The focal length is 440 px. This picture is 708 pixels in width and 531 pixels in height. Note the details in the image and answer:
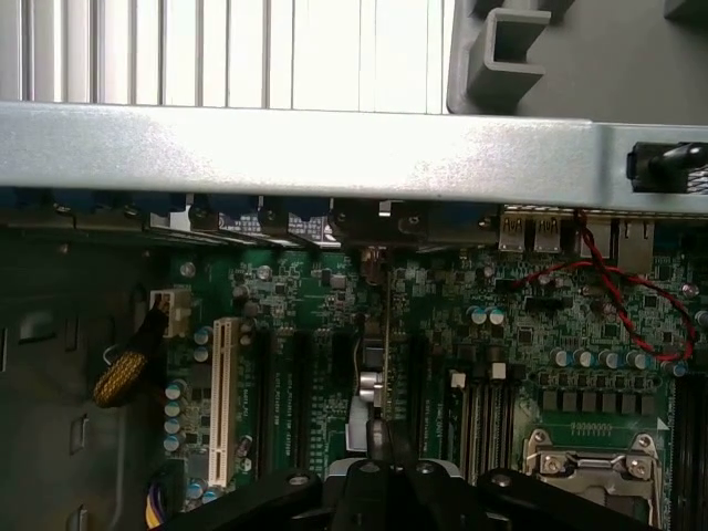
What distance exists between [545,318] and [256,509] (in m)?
0.191

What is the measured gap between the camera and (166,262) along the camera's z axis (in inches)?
9.36

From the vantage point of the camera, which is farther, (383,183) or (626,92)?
(626,92)

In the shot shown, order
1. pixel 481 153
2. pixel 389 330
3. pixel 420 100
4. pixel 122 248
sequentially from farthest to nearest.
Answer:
pixel 420 100
pixel 389 330
pixel 122 248
pixel 481 153

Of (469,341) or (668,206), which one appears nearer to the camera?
(668,206)

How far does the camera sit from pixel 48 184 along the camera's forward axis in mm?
85

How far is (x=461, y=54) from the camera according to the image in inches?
9.54

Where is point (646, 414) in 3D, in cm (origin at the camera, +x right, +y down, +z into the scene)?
(15.6, 7.6, 22.9)

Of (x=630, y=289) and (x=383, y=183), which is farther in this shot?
(x=630, y=289)

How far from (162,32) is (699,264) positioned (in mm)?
331

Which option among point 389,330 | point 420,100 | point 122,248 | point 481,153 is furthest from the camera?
point 420,100

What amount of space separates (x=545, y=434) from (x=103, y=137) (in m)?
0.242

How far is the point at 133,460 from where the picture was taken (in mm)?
219

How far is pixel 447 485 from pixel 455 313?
142mm

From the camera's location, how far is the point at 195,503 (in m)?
0.232

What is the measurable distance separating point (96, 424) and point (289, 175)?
0.554ft

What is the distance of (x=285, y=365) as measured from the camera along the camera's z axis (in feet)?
0.774

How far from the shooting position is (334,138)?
0.084 metres

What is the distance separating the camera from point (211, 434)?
0.227 m

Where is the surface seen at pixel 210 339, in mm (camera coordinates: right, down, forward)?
(-76, 36, 232)

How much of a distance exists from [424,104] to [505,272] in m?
0.107

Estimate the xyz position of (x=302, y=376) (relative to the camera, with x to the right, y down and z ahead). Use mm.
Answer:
(-27, 57, 236)

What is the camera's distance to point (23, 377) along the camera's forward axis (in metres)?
0.147
